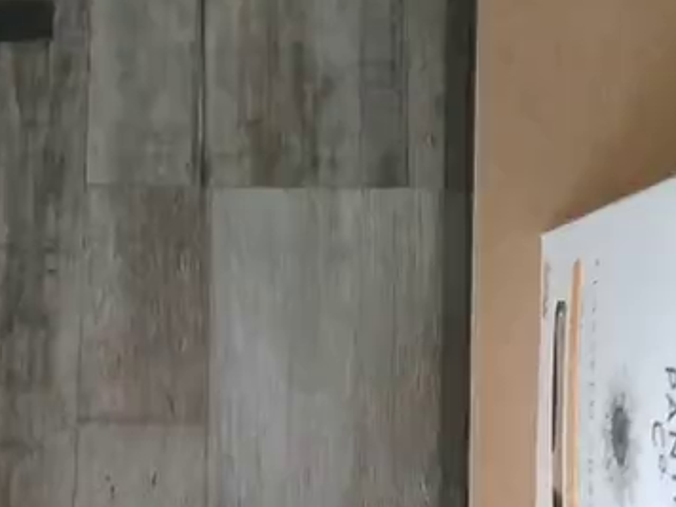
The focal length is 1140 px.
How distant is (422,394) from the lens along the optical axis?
47.1cm

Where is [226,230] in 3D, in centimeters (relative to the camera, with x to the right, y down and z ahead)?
(-4.6, -0.9, 47.2)

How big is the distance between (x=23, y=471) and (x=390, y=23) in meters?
0.239

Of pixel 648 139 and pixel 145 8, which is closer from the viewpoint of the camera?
pixel 648 139

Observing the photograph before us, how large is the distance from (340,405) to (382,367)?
2.3cm

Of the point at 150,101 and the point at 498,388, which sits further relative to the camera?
the point at 150,101

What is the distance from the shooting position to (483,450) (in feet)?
1.315

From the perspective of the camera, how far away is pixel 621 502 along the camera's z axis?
0.942ft

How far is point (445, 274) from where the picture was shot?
1.557 ft

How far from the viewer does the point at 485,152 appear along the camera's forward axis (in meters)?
0.405

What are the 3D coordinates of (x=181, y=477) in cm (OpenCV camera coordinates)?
(-6.4, 9.1, 46.4)

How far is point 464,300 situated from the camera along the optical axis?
473 mm

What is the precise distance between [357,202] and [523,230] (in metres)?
0.092

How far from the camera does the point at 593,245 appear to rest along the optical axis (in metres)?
0.325

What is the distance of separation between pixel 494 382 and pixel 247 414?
0.114m

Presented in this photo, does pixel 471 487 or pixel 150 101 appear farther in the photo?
pixel 150 101

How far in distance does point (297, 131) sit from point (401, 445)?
0.135 metres

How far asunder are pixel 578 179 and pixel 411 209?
8.9cm

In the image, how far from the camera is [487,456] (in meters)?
0.401

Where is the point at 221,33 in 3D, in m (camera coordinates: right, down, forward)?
(-0.049, -0.093, 0.478)

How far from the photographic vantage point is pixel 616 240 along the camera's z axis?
0.298 m
